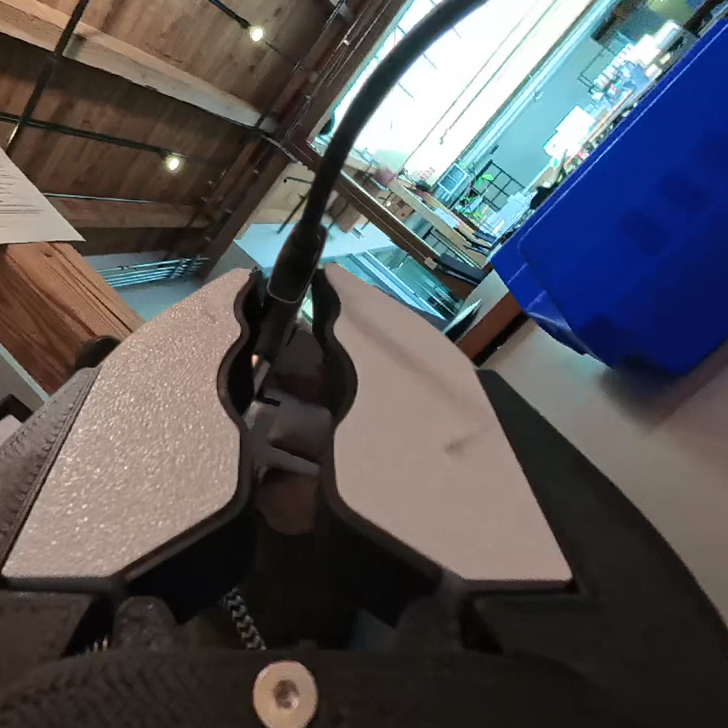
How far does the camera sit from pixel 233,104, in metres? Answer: Looks like 4.412 metres.
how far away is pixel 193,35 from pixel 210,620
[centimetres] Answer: The distance is about 448.2 centimetres.
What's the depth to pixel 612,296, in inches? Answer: Close to 11.6 inches.
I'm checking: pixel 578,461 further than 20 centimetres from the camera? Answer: no
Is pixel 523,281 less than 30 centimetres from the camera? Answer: no
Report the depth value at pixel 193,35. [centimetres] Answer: I'd say 378.8 centimetres.
